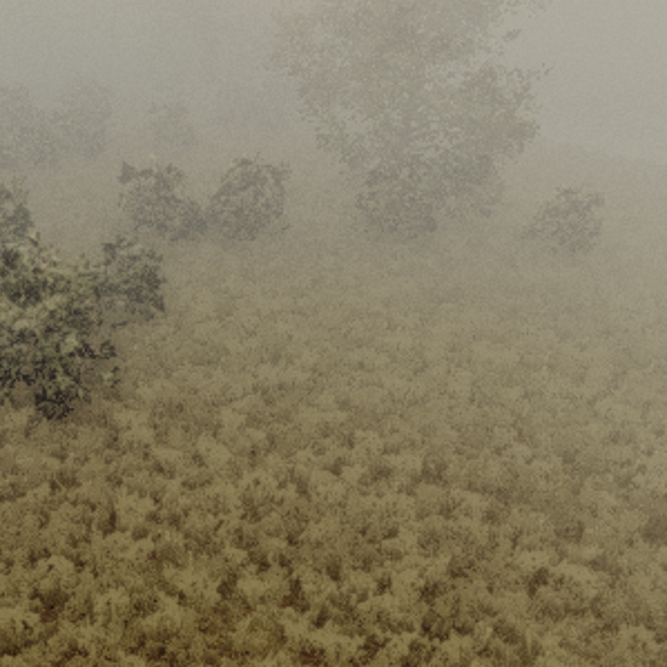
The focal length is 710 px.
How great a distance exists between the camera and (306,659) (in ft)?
30.5

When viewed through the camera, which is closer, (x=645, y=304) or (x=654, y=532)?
(x=654, y=532)

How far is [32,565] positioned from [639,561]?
9.05 meters

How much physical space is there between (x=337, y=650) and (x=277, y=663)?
762 mm

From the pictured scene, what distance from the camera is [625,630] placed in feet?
32.9

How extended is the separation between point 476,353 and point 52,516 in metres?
10.7

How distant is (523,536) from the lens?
11.5 meters

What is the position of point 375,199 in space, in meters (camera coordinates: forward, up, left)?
(25.39, 4.69, -1.30)

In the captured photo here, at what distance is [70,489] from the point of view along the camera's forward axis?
11613mm

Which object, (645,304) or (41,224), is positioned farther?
(41,224)

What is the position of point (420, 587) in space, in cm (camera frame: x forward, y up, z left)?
(1064, -364, -116)

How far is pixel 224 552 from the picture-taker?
10326 mm

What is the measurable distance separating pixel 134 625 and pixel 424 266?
54.5 ft

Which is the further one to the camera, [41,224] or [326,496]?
[41,224]

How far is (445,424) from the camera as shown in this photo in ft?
47.0

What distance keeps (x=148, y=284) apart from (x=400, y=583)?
11.0 metres

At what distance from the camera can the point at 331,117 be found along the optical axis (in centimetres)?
2696

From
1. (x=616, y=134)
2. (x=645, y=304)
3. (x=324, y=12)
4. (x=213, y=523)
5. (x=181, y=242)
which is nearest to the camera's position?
(x=213, y=523)

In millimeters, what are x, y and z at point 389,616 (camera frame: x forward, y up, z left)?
(9745, -3733, -660)

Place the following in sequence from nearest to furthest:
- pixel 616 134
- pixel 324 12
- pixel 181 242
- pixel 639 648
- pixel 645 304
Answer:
pixel 639 648
pixel 645 304
pixel 181 242
pixel 324 12
pixel 616 134
